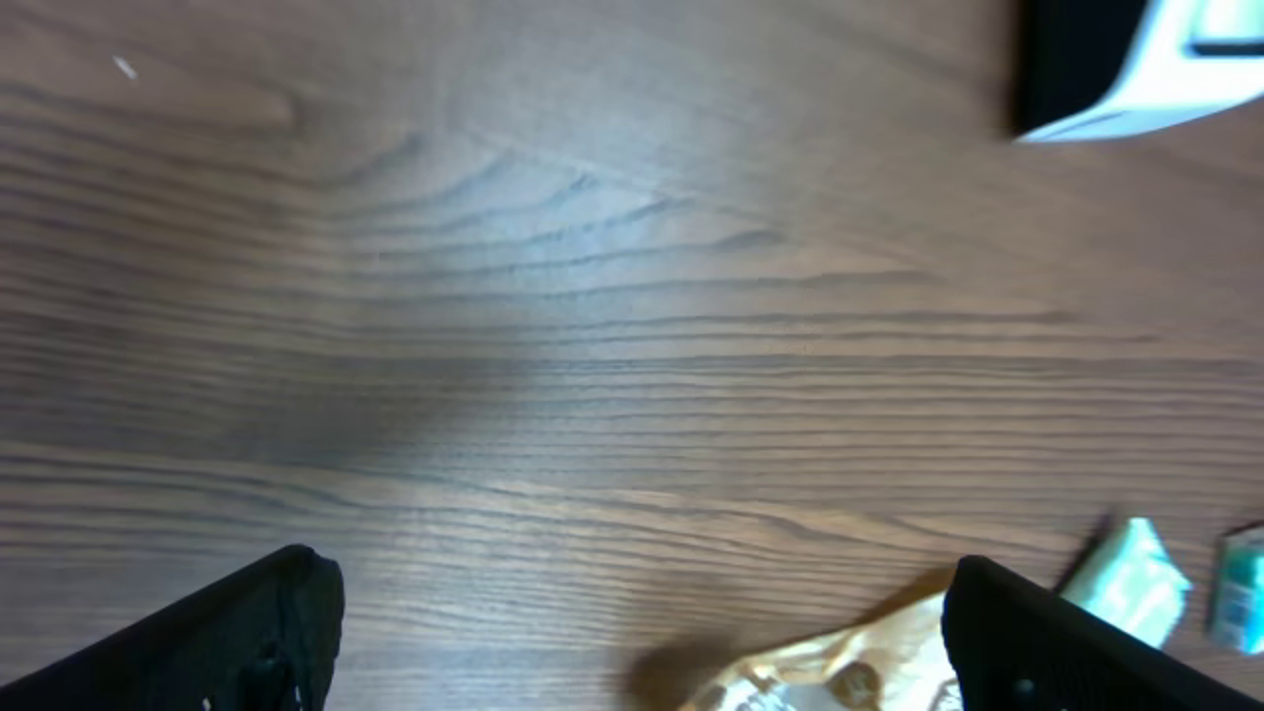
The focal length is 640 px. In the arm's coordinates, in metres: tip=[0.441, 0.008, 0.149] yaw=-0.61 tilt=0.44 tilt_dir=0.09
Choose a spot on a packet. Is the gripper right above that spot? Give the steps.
Packet: at (871, 668)
Spot straight below the gripper: (490, 374)
Gap right in the image: about 0.172 m
Gap up in the image: about -0.150 m
Image right, in the arm's axes = (cos(yaw), sin(yaw)) = (cos(-0.61), sin(-0.61)) = (0.820, -0.573)
Image up, in the arm's axes = (-sin(yaw), cos(yaw)) = (0.573, 0.820)
Move = gap right * image right + gap up * image up = 0.172 * (0.820, -0.573) + (-0.150) * (0.573, 0.820) = (0.055, -0.222) m
Goal = tip + move = (0.441, 0.008) + (0.055, -0.222) = (0.496, -0.214) m
Length of the move = sqrt(0.055^2 + (-0.222)^2) = 0.229 m
Lined up (within 0.02 m)? 0.229 >= 0.02, so no
